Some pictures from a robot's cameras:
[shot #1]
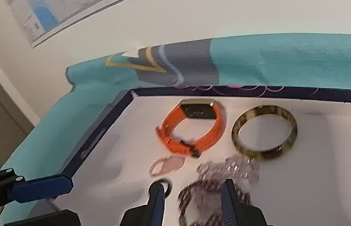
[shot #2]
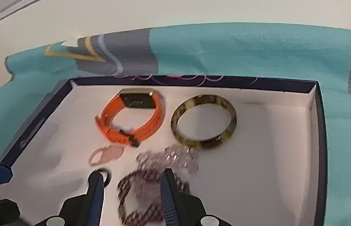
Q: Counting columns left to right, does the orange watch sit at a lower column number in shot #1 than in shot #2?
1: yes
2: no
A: 2: no
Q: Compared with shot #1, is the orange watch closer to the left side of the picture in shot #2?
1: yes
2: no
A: 1: yes
